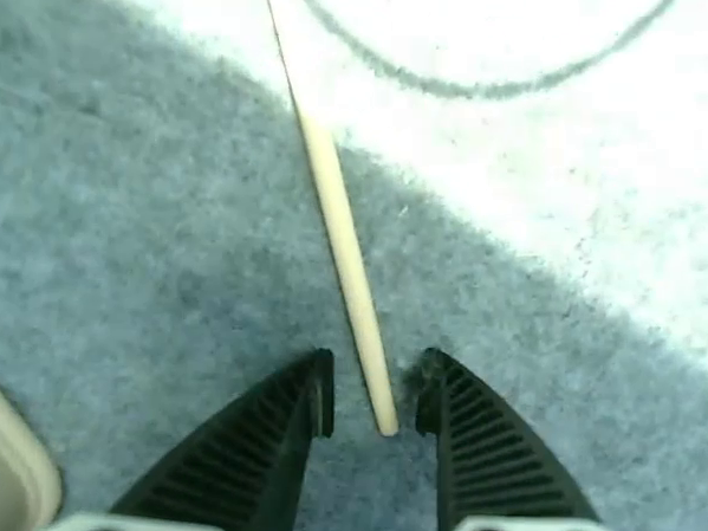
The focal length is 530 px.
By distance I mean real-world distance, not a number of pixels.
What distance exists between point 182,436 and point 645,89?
129 mm

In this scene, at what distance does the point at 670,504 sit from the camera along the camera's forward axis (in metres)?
0.13

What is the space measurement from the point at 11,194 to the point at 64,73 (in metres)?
0.03

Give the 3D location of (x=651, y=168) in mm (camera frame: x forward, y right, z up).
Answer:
(115, 65, 21)

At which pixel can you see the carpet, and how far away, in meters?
(117, 215), 0.115 meters

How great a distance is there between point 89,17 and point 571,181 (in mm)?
105

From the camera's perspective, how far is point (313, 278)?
11.9 cm

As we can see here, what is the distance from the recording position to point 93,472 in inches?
5.00

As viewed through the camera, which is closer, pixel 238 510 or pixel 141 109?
pixel 238 510

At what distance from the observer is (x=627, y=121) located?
0.11 m

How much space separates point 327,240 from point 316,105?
0.03m

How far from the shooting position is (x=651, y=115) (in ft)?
0.37

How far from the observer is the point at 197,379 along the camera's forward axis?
0.12m

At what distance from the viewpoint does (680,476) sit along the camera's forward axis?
0.13 meters

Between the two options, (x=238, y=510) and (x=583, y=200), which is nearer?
(x=238, y=510)

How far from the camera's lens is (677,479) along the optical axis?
0.13m

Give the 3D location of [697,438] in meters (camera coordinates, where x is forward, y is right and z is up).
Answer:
(0.131, 0.085, -0.043)

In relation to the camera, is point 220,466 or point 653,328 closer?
point 220,466
